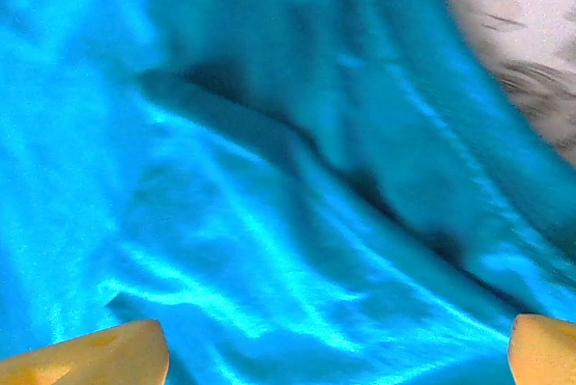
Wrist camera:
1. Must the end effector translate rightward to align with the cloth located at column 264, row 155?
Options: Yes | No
No
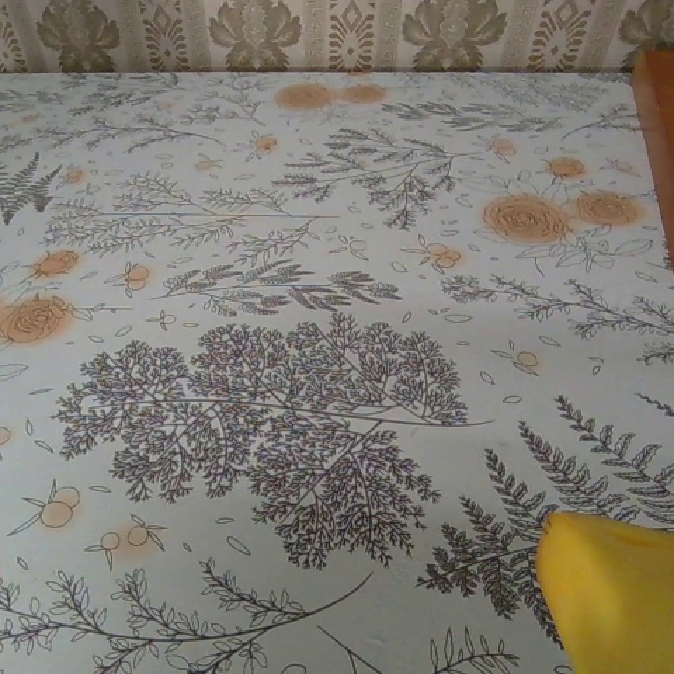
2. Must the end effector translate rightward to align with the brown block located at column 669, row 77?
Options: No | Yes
Yes
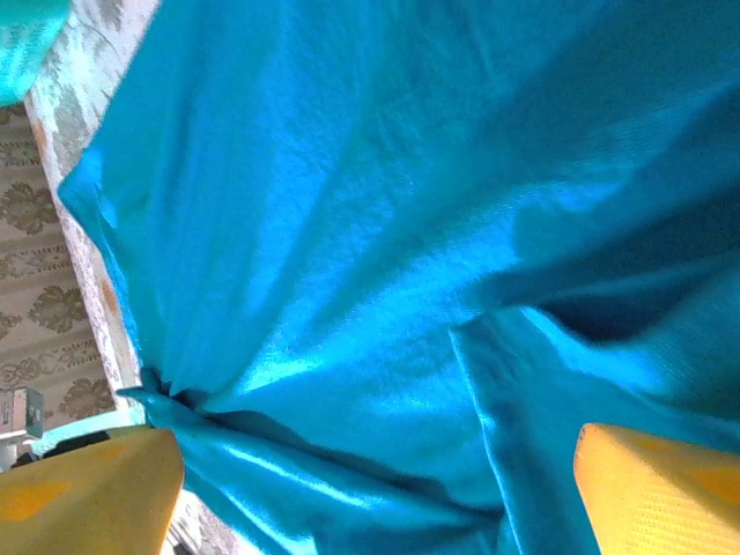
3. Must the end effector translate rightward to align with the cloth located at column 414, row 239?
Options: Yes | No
Yes
